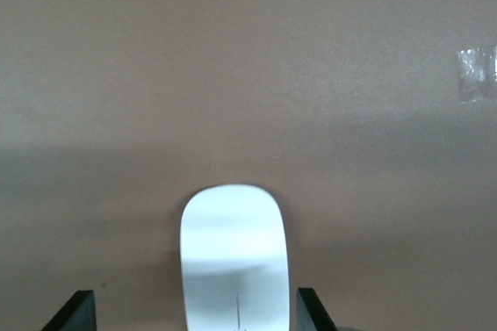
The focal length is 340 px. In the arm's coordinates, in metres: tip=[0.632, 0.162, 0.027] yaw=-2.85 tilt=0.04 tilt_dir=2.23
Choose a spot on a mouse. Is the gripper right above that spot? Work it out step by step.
Mouse: at (234, 257)
Spot straight below the gripper: (198, 280)
Offset right in the image ≈ 0.019 m
Offset up in the image ≈ 0.012 m
Image right, in the arm's axes = (cos(yaw), sin(yaw)) = (cos(-2.85), sin(-2.85)) = (-0.958, -0.287)
Image up, in the arm's axes = (-sin(yaw), cos(yaw)) = (0.287, -0.958)
Move = offset right × image right + offset up × image up = 0.019 × (-0.958, -0.287) + 0.012 × (0.287, -0.958) = (-0.015, -0.017) m
Target = tip + move = (0.632, 0.162) + (-0.015, -0.017) = (0.617, 0.145) m
Distance to move = √((-0.015)² + (-0.017)²) = 0.023 m
Lined up (within 0.02 m)? 0.023 ≥ 0.02, so no
